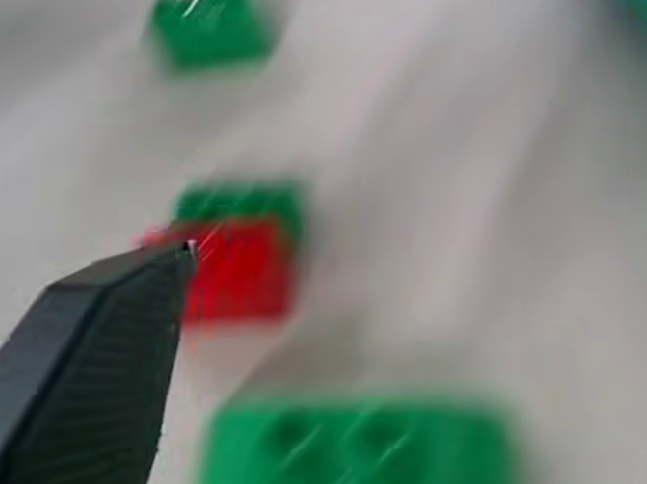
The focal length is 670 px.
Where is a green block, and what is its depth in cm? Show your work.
Position in the image: (209, 26)
Edge pixels: (154, 34), (261, 16)
Apparent size = √((261 − 154)² + (34 − 16)²) = 109 px
Physical size ≈ 3.1 cm
Depth = focal length × physical size / apparent size = 670 × 3.1 / 109 = 19.1 cm
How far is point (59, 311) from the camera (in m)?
0.069
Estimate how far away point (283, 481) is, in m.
0.110
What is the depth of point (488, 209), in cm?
16.0
